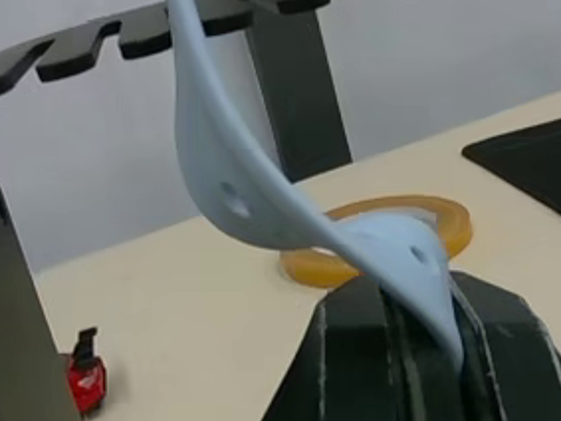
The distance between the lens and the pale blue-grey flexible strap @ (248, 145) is 0.069 m.
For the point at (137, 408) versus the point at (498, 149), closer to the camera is the point at (137, 408).
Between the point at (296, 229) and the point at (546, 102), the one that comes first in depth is the point at (296, 229).
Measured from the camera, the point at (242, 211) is 0.073 m away.
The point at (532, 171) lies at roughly 0.525 m from the camera.
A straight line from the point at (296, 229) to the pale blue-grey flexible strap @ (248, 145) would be 0.008 m long.
